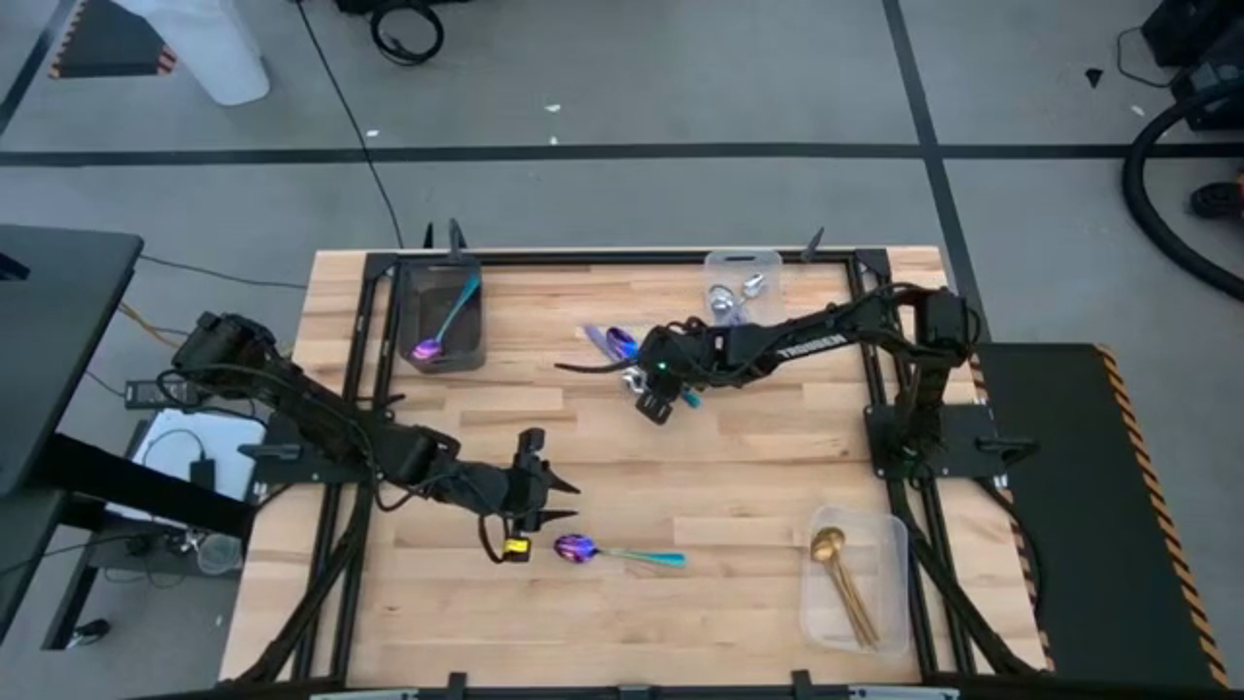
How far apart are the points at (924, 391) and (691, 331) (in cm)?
35.3
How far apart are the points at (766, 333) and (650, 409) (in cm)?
24.0
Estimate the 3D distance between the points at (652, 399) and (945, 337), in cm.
43.3
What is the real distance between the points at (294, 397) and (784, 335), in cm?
58.5
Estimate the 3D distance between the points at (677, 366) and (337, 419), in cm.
44.1
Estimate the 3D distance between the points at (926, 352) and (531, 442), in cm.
51.0
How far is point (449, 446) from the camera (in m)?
0.783
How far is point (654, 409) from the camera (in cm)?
97.1
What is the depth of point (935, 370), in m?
0.770
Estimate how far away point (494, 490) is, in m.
0.738
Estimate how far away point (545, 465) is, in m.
0.864
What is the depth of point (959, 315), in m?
0.695
